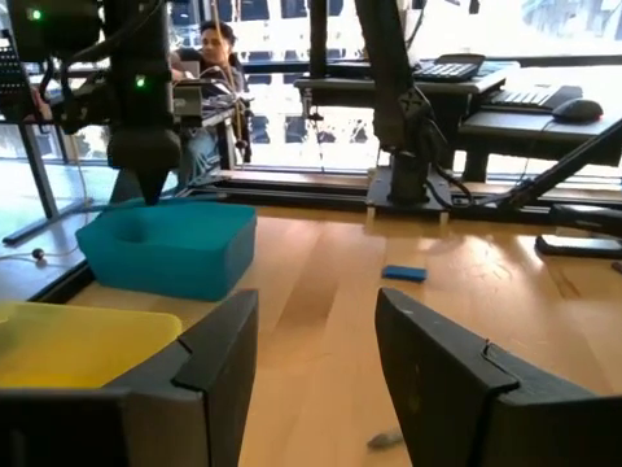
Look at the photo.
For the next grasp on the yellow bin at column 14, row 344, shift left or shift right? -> left
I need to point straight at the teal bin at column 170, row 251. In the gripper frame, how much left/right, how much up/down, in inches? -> 5.3 inches to the left / 4.5 inches down
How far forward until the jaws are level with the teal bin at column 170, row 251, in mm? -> approx. 331 millimeters
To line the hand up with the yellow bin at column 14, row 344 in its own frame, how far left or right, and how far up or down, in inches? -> 9.7 inches to the left / 6.2 inches down
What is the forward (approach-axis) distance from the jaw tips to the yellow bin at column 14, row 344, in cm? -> approx. 21.4 centimeters
